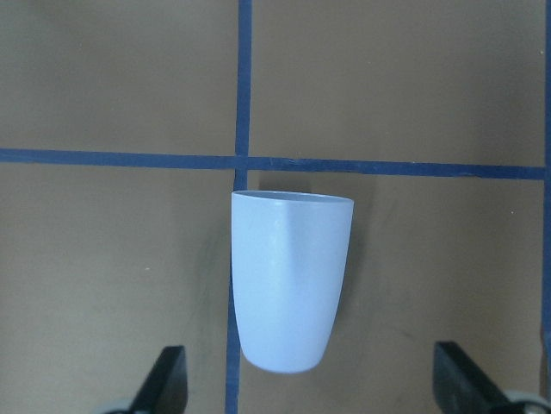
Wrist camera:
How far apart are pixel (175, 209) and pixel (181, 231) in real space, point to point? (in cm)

roughly 1.7cm

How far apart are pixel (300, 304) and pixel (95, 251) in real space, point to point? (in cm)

roughly 16.3cm

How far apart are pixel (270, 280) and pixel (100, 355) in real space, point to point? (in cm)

roughly 15.8cm

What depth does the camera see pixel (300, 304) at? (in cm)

roughly 23.5cm

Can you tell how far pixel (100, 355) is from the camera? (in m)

roughly 0.296m

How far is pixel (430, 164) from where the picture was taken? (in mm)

roughly 305mm

